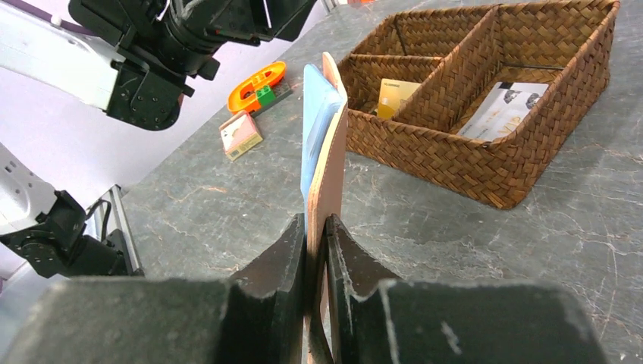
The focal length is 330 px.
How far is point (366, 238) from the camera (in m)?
0.33
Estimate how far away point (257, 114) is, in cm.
63.4
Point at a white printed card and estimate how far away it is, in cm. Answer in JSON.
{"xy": [500, 111], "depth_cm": 34.8}
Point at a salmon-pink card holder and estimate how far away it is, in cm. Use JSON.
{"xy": [334, 144], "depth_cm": 12.9}
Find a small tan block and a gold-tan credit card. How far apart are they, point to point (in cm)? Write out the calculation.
Small tan block: at (241, 134), depth ≈ 56.9 cm
Gold-tan credit card: at (396, 95), depth ≈ 40.6 cm
Offset in the image plane ≈ 23.2 cm
Depth offset = 56.9 - 40.6 = 16.3 cm
Distance = √(offset in the image plane² + depth offset²) = √(23.2² + 16.3²) = 28.4 cm
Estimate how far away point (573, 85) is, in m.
0.26
